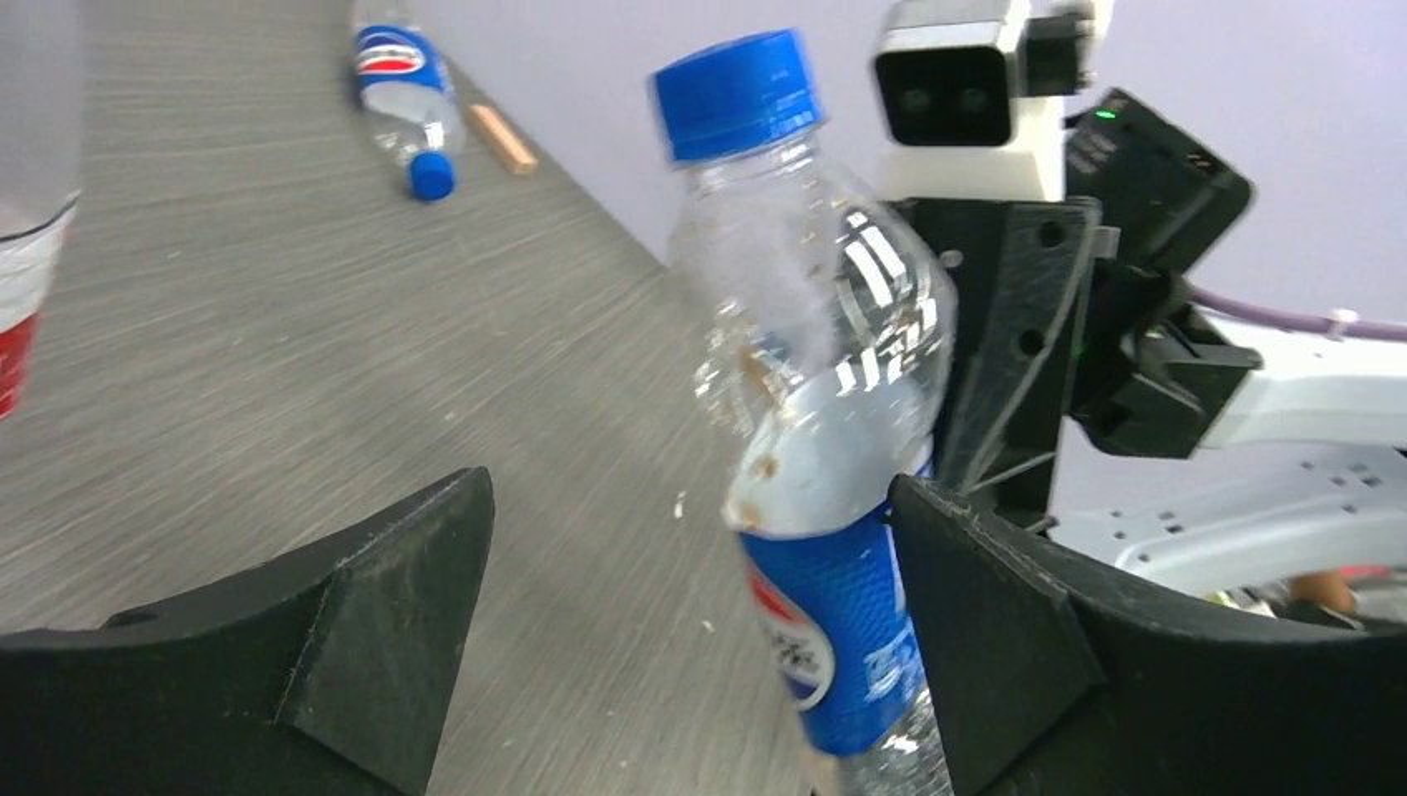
Question: If depth is the z coordinate along the optical axis, pointing away from the lens, is the depth of the blue cap at (735, 98) higher than that of the bottle at (402, 75)?
Answer: no

Question: If one sentence says the bottle at (402, 75) is not left of centre and another says the bottle at (402, 75) is not right of centre, which sentence is correct, the first or the second?
Answer: the second

Question: Keeping the bottle at (402, 75) visible while masking the blue cap at (735, 98), from which side of the image should a card slide in: left or right?
Answer: right

